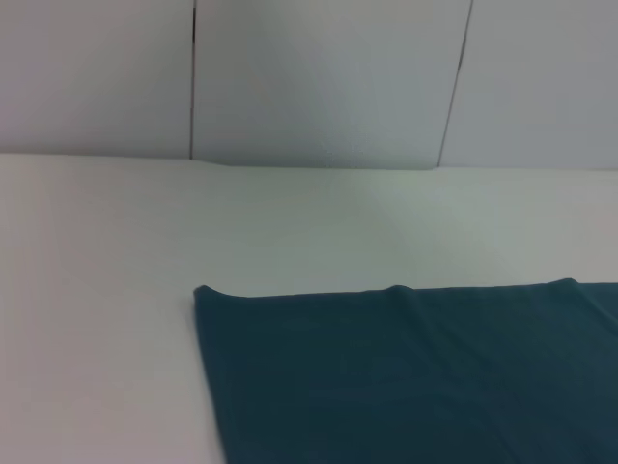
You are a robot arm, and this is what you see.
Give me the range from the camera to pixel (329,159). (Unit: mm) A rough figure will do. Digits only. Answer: 901
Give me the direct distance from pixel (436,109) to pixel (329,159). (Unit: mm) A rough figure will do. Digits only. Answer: 184
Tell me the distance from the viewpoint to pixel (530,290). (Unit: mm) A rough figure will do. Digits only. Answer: 570
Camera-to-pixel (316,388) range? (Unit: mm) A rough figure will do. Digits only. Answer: 398
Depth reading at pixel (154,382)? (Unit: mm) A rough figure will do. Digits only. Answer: 389
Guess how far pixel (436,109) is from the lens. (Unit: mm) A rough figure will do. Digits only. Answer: 913
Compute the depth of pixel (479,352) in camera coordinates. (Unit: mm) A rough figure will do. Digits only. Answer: 460
